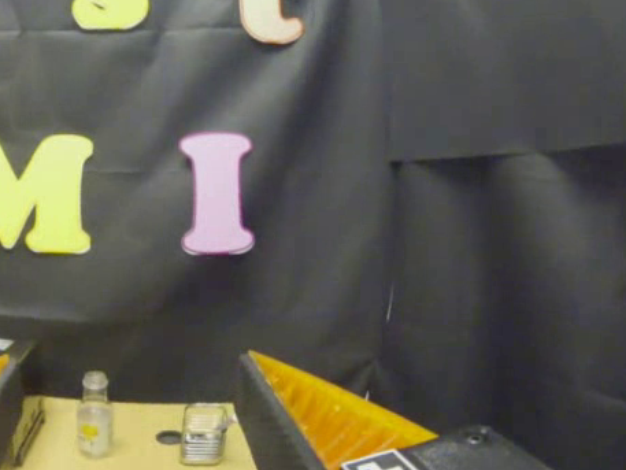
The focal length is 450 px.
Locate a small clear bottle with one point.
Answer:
[93, 415]

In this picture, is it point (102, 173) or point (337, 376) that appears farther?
point (337, 376)

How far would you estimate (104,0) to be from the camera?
87.8 centimetres

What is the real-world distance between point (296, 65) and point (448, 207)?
20.85 inches

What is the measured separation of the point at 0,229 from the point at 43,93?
1.267ft

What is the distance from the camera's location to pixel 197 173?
958 millimetres

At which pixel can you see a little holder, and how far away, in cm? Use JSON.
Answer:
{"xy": [203, 433], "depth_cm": 67.0}

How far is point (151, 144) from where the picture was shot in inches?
36.32

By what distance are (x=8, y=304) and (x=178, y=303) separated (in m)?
0.40

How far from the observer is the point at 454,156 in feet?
3.00

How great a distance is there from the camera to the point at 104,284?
0.89 meters

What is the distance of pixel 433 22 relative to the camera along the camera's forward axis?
3.054ft

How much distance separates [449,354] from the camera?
88.5 cm

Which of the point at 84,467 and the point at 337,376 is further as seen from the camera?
the point at 337,376

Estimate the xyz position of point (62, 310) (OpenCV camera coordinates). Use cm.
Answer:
(-54.1, 20.6, 85.4)

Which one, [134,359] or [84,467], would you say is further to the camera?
[134,359]

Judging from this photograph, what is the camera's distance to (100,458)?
0.61m

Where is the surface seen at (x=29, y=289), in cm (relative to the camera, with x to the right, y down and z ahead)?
(-61.4, 15.5, 82.4)

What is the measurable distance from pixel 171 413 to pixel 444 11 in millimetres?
1162
